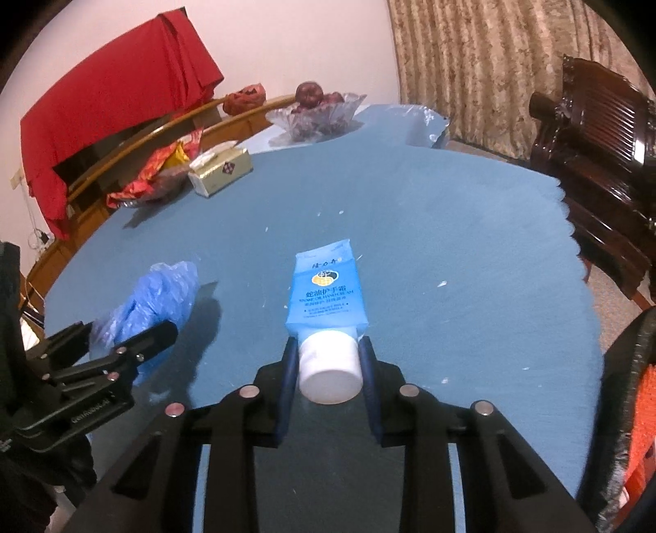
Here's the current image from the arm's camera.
> how far apart the point at [291, 222] and the point at [476, 105]
(Unit: cm)
213.2
> 200 centimeters — is the point at [212, 136] closer than that to the camera?
Yes
> Ranking the point at [476, 105] and the point at [532, 362] by distance from the camera, which comes out farther?
point at [476, 105]
> Need to know if the point at [446, 413] is further from the camera than the point at [291, 222].
No
